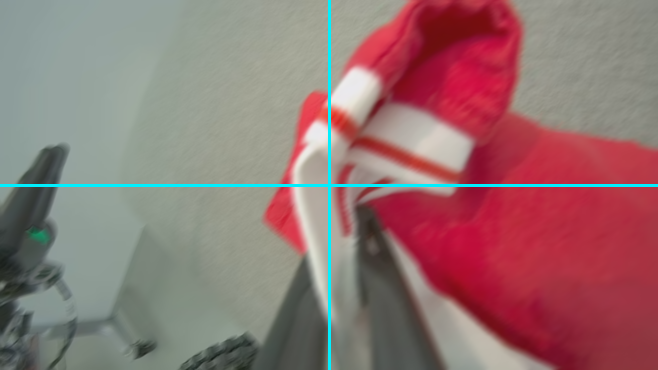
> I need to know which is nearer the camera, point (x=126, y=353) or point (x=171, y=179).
point (x=171, y=179)
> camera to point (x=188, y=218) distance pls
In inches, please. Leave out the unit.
13.6
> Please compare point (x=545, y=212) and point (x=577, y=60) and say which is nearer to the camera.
point (x=545, y=212)
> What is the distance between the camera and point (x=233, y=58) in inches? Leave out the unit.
13.4
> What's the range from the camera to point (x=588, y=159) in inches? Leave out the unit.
5.3
